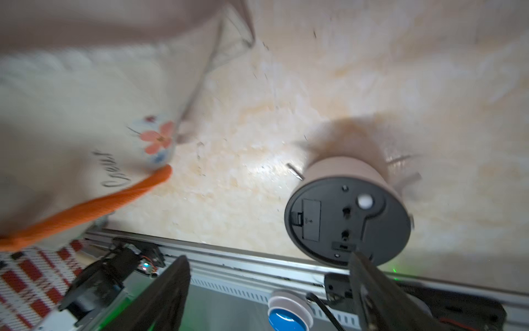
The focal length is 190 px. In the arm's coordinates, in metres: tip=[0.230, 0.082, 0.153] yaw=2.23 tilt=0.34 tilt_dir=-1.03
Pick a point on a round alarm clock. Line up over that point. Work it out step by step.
Round alarm clock: pixel (348, 221)
Going straight down, the gripper lands at: (309, 155)
Offset right in the picture ~ 0.049 m
Offset up in the picture ~ -0.032 m
Picture right, in the arm's axes = (cos(yaw), sin(yaw)) = (cos(2.23), sin(2.23)) = (-0.612, 0.790)
Picture up, in the arm's axes = (-sin(yaw), cos(yaw)) = (-0.790, -0.612)
Move = offset right * picture right + offset up * picture up = 0.049 * (-0.612, 0.790) + (-0.032) * (-0.790, -0.612) = (-0.005, 0.058) m
New position = tip + move = (0.230, 0.082) + (-0.005, 0.058) = (0.225, 0.140) m
Length of the move = sqrt((-0.005)**2 + 0.058**2) = 0.058 m
Lined up before the move (within 0.02 m)? 0.058 >= 0.02, so no
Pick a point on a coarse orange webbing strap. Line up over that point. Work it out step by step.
Coarse orange webbing strap: pixel (85, 208)
Going straight down, the gripper lands at: (309, 155)
Offset right in the picture ~ -0.157 m
Offset up in the picture ~ -0.009 m
Picture right, in the arm's axes = (cos(yaw), sin(yaw)) = (cos(2.23), sin(2.23)) = (-0.612, 0.790)
Picture up, in the arm's axes = (-sin(yaw), cos(yaw)) = (-0.790, -0.612)
Move = offset right * picture right + offset up * picture up = -0.157 * (-0.612, 0.790) + (-0.009) * (-0.790, -0.612) = (0.103, -0.119) m
New position = tip + move = (0.230, 0.082) + (0.103, -0.119) = (0.333, -0.037) m
Length of the move = sqrt(0.103**2 + (-0.119)**2) = 0.157 m
Lined up before the move (within 0.02 m)? 0.157 >= 0.02, so no
